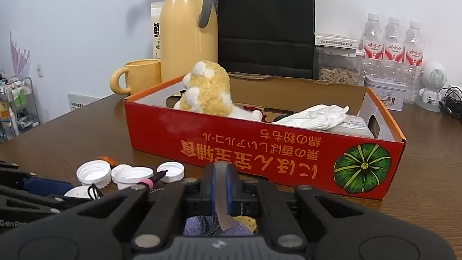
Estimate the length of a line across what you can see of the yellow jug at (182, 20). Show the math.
Physical size ≈ 13.2 cm
Opposite edges: (159, 21), (217, 20)
Size in the image = √((217 - 159)² + (21 - 20)²) = 58 px
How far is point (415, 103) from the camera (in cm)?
52.4
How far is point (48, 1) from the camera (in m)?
1.074
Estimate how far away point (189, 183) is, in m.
0.098
